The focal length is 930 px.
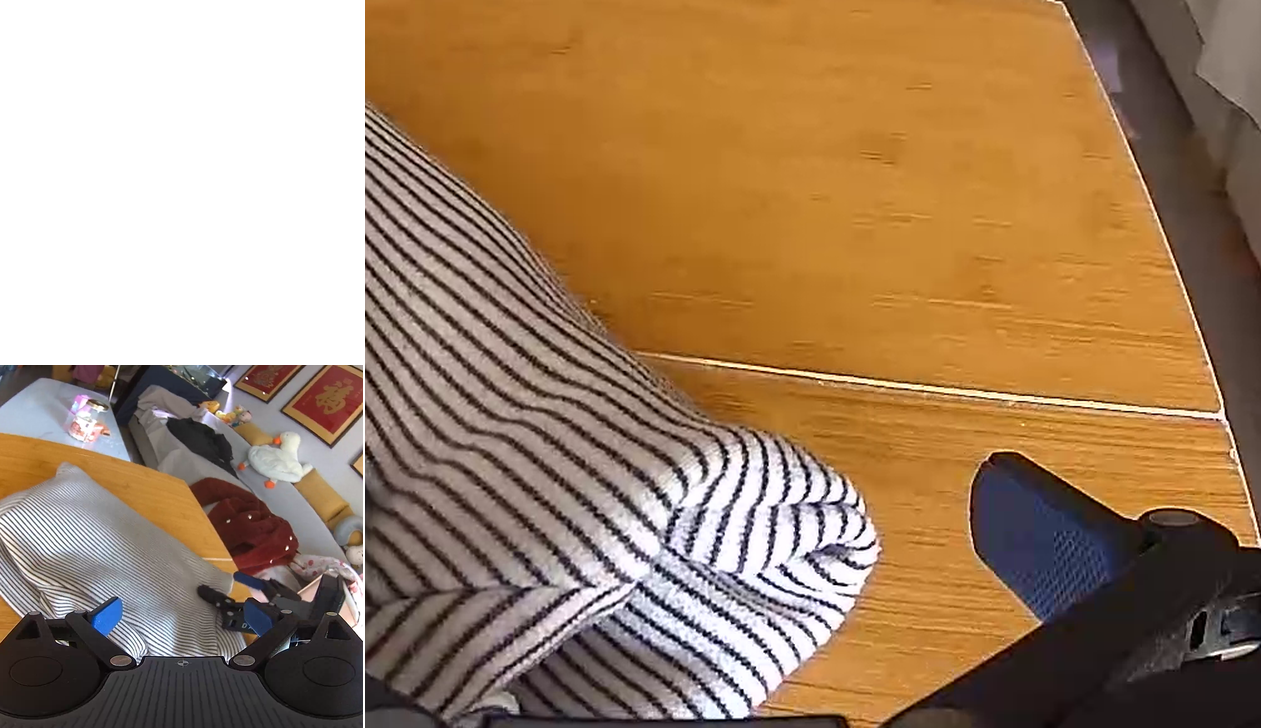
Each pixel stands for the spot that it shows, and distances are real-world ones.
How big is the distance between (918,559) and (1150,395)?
78mm

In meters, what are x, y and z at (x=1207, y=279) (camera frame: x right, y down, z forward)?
(0.517, -0.094, 1.141)

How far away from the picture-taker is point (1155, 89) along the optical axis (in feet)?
5.004

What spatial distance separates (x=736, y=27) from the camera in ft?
1.157

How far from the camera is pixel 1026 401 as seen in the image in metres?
0.215

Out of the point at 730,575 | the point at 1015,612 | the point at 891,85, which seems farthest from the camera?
the point at 891,85

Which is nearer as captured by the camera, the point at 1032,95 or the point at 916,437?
the point at 916,437

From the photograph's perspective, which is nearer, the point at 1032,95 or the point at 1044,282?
the point at 1044,282

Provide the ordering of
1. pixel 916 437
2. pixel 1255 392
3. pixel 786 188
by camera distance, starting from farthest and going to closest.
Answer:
pixel 1255 392 > pixel 786 188 > pixel 916 437

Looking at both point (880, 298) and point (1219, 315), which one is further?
point (1219, 315)

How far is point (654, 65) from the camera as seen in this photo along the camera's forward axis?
0.323 metres

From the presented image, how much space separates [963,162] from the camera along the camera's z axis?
0.950 feet

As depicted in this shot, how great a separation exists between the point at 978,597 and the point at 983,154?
0.541ft

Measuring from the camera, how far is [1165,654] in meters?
0.074

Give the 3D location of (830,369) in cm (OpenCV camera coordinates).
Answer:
(0.4, 0.1, 21.6)

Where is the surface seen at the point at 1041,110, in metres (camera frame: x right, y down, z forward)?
(0.085, -0.088, 0.323)

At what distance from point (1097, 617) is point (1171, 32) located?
5.281ft

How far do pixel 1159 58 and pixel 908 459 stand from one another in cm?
166.6

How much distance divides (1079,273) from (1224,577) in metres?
0.178

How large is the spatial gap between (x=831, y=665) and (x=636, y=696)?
4.0cm

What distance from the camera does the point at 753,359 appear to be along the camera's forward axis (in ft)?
0.708

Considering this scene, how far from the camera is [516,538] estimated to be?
0.132m

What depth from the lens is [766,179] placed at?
0.272 m
